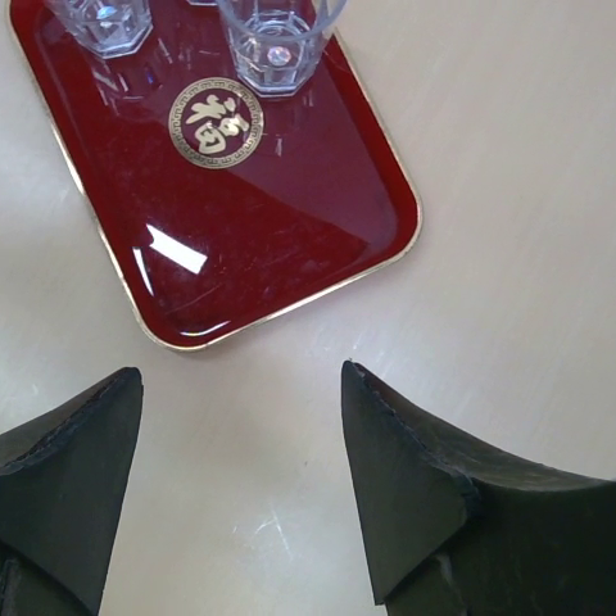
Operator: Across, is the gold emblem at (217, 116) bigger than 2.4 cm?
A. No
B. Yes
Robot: B.
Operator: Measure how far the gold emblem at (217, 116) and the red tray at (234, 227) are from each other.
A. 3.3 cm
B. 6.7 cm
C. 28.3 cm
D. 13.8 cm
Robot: B.
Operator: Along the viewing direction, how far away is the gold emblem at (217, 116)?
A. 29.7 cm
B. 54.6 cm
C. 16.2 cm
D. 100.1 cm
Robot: A.
